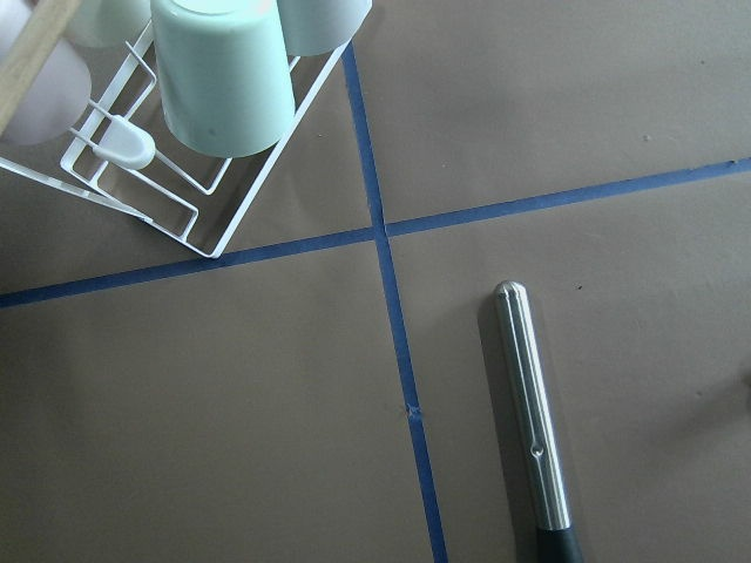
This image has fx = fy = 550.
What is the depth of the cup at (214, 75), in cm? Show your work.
Actual size ≈ 6.6 cm
Edges: (160, 82), (287, 67)
Size in pixels = √((287 - 160)² + (82 - 67)²) = 128 px
Depth = focal length × actual size / size in pixels = 550 × 6.6 / 128 = 28.4 cm
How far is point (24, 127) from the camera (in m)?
0.31
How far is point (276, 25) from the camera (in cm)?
26.8
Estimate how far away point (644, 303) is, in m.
0.40
